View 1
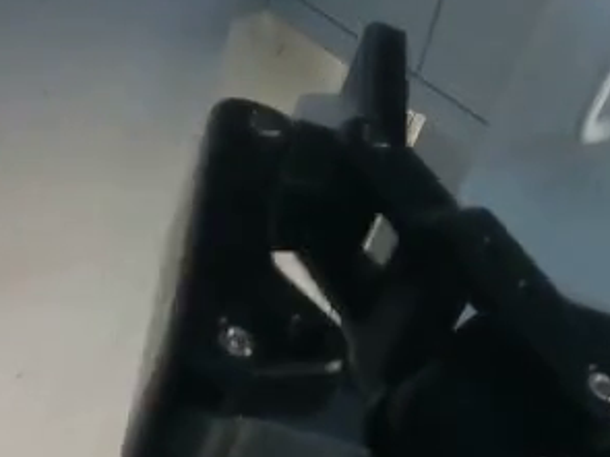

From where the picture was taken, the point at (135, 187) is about 26 inches away.
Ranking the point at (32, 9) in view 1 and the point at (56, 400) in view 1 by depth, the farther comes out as the point at (56, 400) in view 1.
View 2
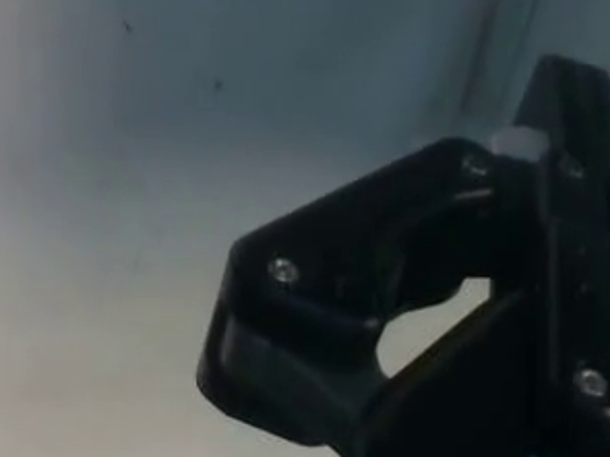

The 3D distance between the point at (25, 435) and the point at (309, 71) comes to 8 inches.
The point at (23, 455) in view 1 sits 29 inches from the camera.
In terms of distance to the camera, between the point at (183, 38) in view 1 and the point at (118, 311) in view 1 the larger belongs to the point at (118, 311) in view 1.
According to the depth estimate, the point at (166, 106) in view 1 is 26 inches from the camera.
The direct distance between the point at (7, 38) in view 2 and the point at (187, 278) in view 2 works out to 6 inches.
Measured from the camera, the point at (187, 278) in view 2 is 23 inches away.
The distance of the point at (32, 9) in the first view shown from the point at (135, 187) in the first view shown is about 6 inches.
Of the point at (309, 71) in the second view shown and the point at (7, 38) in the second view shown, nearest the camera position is the point at (7, 38) in the second view shown.
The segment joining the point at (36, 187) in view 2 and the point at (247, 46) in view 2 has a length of 4 inches.
